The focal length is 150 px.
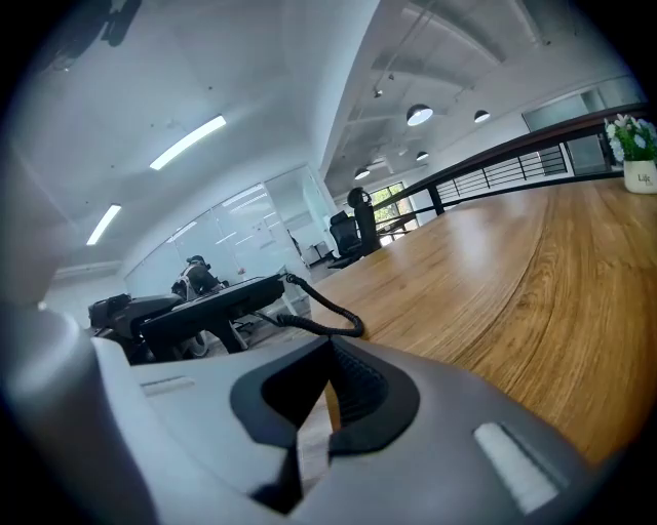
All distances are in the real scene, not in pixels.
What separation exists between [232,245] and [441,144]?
6.891 metres

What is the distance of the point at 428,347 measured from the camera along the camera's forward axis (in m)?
0.148

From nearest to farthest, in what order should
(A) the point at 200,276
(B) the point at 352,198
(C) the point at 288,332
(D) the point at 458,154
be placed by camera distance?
(B) the point at 352,198 < (A) the point at 200,276 < (C) the point at 288,332 < (D) the point at 458,154

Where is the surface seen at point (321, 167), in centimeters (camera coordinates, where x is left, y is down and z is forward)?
(18.4, -178.9, 276.7)

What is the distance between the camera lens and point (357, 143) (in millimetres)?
4277

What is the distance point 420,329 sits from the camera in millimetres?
178

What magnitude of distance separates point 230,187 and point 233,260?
1393 millimetres

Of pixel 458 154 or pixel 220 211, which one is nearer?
pixel 220 211

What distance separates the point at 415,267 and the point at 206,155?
360.6 centimetres

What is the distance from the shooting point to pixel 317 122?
1886 millimetres

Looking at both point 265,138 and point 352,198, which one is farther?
point 265,138

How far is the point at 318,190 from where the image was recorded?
281.3 centimetres

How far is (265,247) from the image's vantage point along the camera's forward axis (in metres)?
2.743

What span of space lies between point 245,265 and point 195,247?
1.117 metres

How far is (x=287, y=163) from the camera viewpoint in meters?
2.624

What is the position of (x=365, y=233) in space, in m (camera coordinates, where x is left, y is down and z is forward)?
(-0.291, -0.219, 1.277)

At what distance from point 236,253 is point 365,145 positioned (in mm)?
5142

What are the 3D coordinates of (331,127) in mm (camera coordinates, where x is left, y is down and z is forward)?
(3, -1698, 1648)

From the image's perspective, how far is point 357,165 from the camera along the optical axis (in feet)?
15.812

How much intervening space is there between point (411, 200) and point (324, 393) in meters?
7.199

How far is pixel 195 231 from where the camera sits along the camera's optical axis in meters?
2.419

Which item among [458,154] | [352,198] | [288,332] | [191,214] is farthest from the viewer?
[458,154]

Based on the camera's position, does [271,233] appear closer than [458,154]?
Yes
